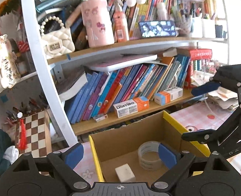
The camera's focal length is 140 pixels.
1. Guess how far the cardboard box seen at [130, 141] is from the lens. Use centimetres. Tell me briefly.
It's about 40.2 centimetres away.
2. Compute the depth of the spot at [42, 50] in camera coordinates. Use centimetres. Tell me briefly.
Maybe 35.3 centimetres.
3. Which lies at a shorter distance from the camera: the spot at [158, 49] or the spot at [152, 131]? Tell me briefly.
The spot at [152, 131] is closer.
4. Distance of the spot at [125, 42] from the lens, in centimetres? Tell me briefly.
44.6 centimetres or so.
